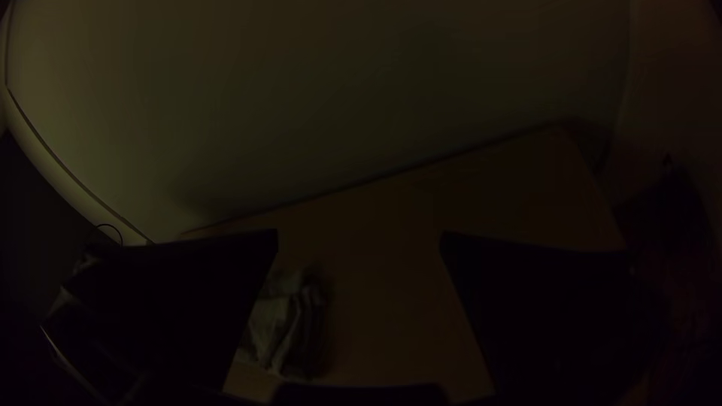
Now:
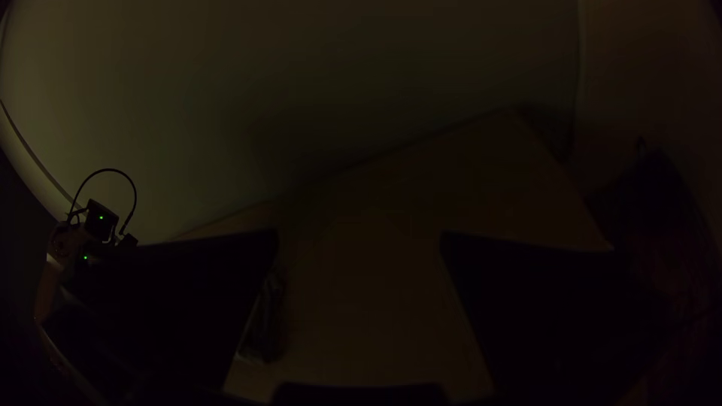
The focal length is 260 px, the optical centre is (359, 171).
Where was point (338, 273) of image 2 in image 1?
[377, 293]
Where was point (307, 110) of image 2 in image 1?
[349, 112]
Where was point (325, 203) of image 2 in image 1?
[362, 213]
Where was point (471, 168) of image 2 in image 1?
[520, 190]
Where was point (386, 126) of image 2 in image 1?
[433, 134]
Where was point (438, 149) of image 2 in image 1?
[486, 163]
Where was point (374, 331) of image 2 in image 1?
[412, 356]
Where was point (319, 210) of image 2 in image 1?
[356, 221]
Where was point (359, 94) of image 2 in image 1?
[408, 99]
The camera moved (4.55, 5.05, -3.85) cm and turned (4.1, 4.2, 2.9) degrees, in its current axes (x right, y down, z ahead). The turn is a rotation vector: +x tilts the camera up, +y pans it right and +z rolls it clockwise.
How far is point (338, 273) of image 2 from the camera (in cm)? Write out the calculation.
Same point in image 1: (377, 293)
Lens distortion: too large to triangulate
Depth ≈ 40.1 cm
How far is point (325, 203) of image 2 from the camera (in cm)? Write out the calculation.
Same point in image 1: (362, 213)
Lens distortion: small
Corrected for the turn = (362, 213) rotated by (-4.1, -4.2, -2.9) degrees = (345, 233)
Parallax in y = 233 − 203 = 30 px
Pixels from centre = 233 − 171 = 62 px
Depth = (focal length × move down − pixels from centre × move ahead) / parallax = (260 × 5.05 − 62 × (-3.85)) / 30 = (1313 − (-238.7)) / 30 = 1551.7 / 30 = 51.7 cm
